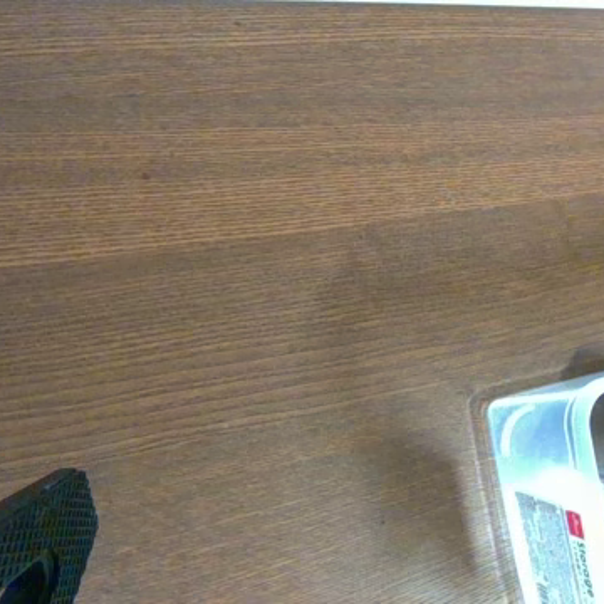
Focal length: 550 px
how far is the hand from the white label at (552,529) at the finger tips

22.7 cm.

